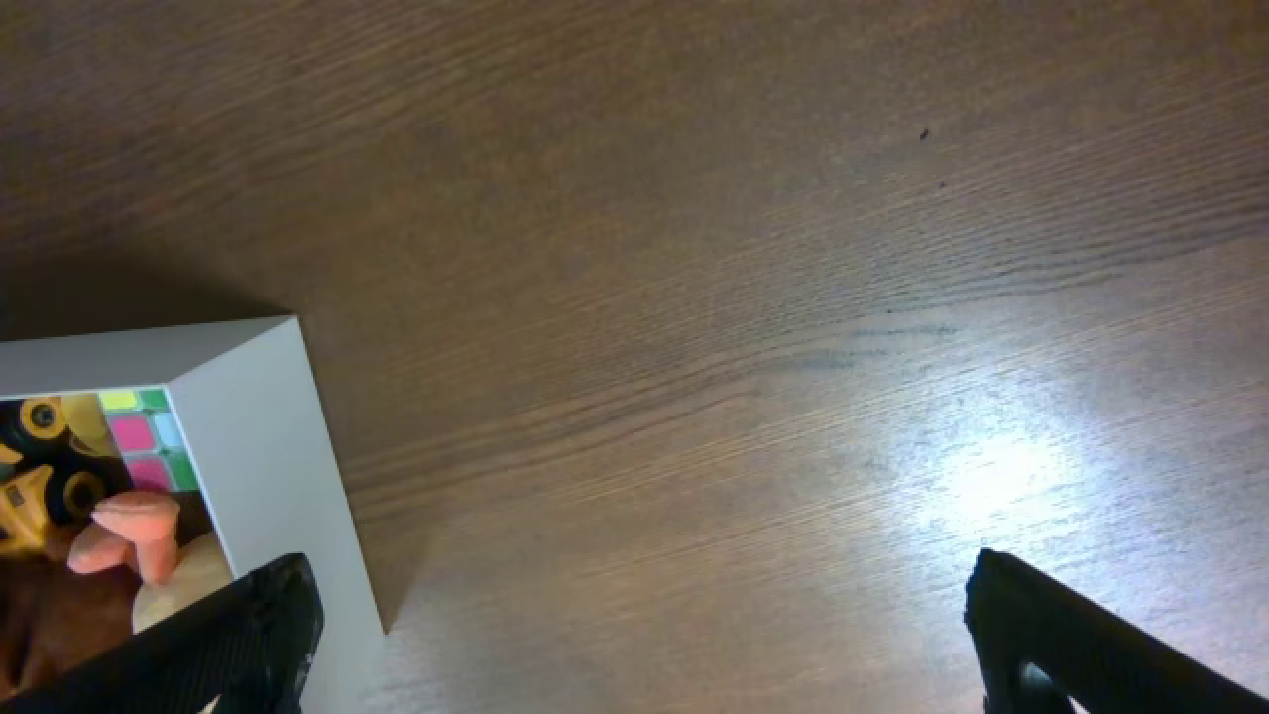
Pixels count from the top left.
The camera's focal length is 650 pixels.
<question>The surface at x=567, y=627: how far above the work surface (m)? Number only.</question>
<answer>0.000</answer>
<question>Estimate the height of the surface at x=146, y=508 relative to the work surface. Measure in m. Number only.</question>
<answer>0.066</answer>
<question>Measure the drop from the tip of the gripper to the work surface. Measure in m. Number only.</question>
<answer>0.214</answer>
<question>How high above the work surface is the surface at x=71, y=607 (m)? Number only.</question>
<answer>0.062</answer>
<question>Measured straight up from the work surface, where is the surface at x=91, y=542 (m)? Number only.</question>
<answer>0.052</answer>
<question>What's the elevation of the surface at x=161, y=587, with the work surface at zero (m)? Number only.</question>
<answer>0.069</answer>
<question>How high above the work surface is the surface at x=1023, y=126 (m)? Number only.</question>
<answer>0.000</answer>
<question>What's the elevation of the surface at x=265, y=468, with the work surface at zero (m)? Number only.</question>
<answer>0.055</answer>
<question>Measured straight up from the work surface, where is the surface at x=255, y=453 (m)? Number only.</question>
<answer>0.059</answer>
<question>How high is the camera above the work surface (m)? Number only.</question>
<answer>0.293</answer>
